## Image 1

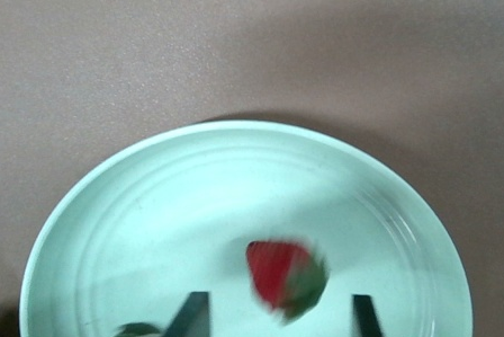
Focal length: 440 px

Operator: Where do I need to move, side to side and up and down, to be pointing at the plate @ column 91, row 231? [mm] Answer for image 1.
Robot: Left 85 millimetres, up 31 millimetres.
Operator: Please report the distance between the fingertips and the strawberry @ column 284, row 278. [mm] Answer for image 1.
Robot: 21 millimetres.
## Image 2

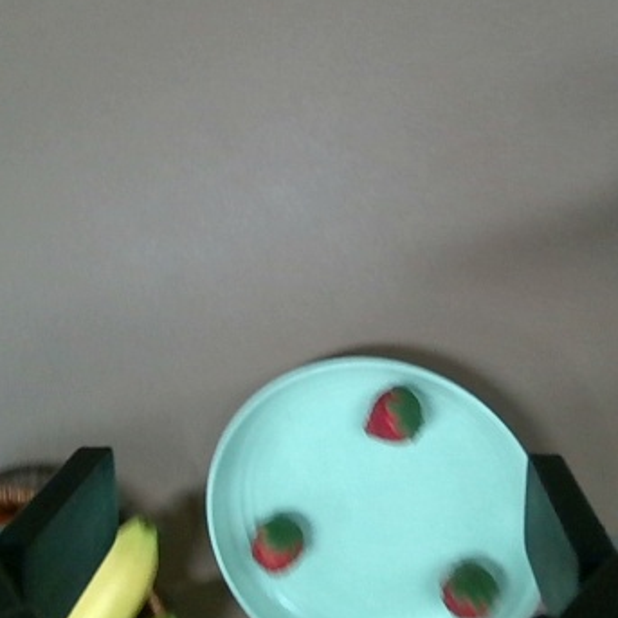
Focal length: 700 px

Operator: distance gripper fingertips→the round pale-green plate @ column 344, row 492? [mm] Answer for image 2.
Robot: 273 millimetres.
